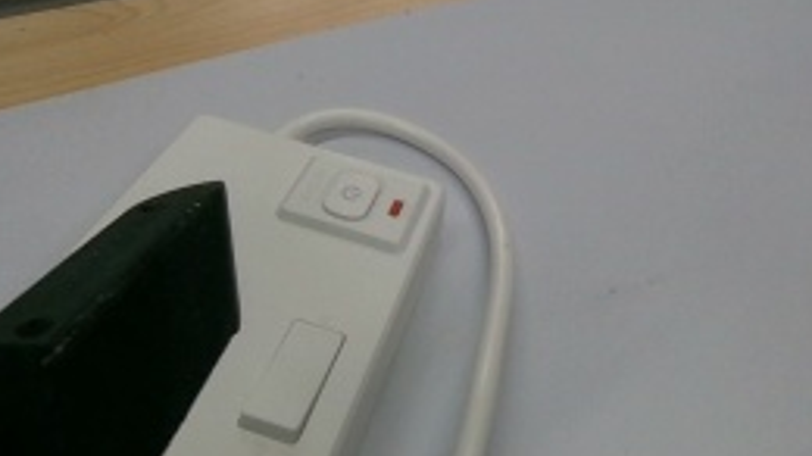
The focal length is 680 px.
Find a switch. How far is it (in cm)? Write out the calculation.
Pixel: (279, 404)
Edges: (265, 433), (314, 325)
Size in the image = √((314 - 265)² + (433 - 325)²) = 119 px
Physical size ≈ 2.8 cm
Distance = focal length × physical size / size in the image = 680 × 2.8 / 119 = 16.0 cm
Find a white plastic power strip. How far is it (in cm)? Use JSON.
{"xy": [335, 220], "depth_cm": 19.2}
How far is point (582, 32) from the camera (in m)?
0.336
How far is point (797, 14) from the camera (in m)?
0.384
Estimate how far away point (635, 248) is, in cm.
23.7
